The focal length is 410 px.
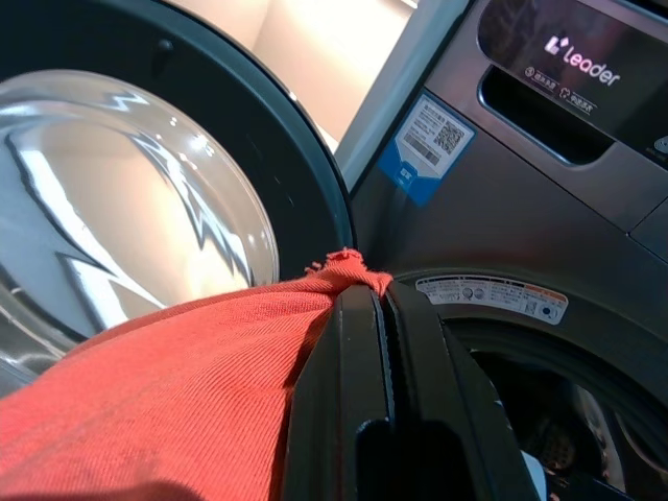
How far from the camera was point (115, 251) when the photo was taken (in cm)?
32.5

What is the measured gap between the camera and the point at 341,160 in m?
0.358

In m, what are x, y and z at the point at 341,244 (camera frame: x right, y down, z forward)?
(0.008, -0.008, 0.331)

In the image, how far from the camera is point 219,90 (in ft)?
0.908

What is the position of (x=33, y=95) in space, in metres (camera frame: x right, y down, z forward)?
(-0.209, -0.111, 0.280)

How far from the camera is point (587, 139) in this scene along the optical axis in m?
0.261

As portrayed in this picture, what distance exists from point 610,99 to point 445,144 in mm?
110

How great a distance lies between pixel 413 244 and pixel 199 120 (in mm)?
198

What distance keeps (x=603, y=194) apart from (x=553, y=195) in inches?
1.16

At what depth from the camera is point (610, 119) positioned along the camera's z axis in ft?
0.825

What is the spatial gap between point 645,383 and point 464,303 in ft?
0.429

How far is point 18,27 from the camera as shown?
0.270 m

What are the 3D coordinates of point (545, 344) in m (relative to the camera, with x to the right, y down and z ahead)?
(0.163, 0.069, 0.309)

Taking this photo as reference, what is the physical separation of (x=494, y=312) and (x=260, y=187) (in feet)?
0.690

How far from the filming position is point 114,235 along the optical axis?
1.046 feet

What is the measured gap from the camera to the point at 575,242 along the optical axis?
0.903 ft

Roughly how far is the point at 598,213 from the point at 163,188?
0.301 metres

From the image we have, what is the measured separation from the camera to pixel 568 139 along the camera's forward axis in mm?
267
